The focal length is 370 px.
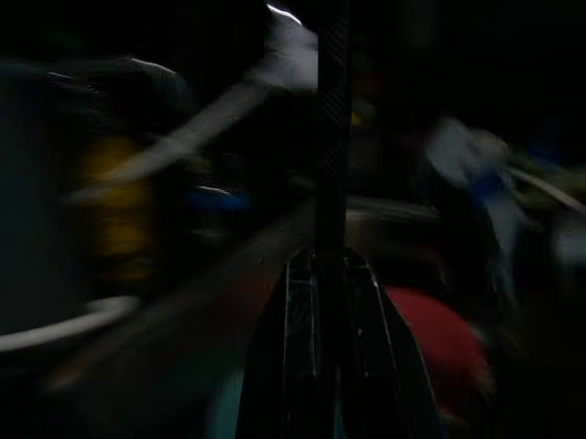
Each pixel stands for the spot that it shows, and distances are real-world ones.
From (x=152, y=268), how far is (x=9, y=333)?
169 mm

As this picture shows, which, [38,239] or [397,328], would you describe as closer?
[397,328]

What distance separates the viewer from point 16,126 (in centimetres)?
25.5

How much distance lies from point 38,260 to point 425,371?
304mm

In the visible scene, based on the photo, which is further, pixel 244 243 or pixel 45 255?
pixel 244 243

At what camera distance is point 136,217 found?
1.377 feet

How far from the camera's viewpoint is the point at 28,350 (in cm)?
28.7

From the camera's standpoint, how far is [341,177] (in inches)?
3.24

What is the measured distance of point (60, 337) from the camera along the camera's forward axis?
276 mm

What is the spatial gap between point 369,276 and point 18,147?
0.277m

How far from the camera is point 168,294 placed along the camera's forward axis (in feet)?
1.375

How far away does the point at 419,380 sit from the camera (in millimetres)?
66

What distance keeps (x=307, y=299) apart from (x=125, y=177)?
14.25 inches

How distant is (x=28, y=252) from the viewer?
0.273m

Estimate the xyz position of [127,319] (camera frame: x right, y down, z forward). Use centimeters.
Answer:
(-17.1, 10.5, 37.6)

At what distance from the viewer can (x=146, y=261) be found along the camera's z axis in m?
0.436

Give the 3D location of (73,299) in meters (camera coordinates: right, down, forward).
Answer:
(-0.186, 0.070, 0.310)

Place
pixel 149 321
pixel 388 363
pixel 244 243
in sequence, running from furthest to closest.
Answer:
pixel 244 243, pixel 149 321, pixel 388 363

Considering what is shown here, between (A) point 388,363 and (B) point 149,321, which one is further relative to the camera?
(B) point 149,321

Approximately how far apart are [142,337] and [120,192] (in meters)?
0.153

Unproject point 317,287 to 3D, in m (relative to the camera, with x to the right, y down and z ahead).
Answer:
(0.005, 0.016, 0.084)

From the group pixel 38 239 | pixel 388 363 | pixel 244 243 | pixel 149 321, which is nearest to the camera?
pixel 388 363
